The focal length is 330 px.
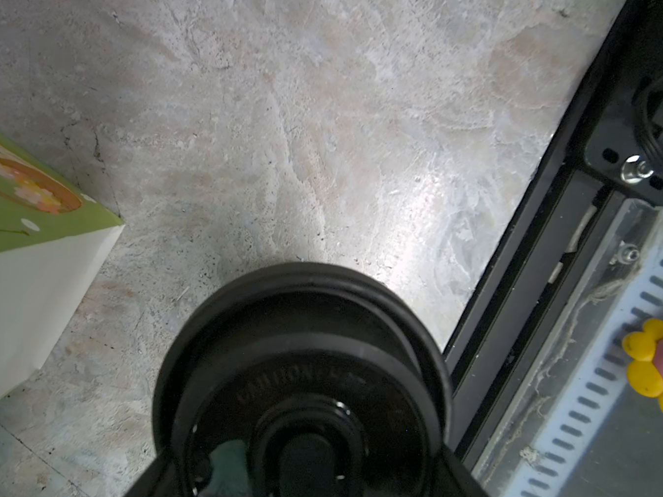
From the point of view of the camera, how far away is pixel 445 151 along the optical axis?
21.0 centimetres

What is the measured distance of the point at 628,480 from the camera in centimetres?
26.2

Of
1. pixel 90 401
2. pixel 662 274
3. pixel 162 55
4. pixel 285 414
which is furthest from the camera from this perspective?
pixel 662 274

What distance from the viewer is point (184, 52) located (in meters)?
0.181

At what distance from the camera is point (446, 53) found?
0.202 metres

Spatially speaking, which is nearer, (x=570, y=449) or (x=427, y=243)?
(x=427, y=243)

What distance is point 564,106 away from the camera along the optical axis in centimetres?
21.6

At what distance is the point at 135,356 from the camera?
0.657ft

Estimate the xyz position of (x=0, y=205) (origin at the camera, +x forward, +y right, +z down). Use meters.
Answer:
(0.119, -0.130, -0.016)

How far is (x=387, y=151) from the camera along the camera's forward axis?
0.672ft

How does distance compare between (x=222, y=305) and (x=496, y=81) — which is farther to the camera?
(x=496, y=81)

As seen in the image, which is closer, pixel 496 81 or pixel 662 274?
pixel 496 81

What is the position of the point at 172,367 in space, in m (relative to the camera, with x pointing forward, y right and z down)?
(0.084, -0.043, 0.030)

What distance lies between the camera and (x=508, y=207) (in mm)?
220

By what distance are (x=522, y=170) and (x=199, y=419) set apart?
0.726 feet

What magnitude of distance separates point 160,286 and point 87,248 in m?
0.049

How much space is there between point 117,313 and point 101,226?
0.061 metres

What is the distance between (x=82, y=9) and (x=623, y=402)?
0.412 m

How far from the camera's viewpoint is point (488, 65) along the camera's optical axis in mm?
206

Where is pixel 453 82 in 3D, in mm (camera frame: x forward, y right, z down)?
(205, 69, -89)

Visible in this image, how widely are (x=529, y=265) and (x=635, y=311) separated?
0.081 m

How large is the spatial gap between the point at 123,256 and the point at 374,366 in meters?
0.180

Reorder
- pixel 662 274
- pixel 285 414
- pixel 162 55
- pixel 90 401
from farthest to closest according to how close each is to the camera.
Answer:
pixel 662 274
pixel 90 401
pixel 162 55
pixel 285 414
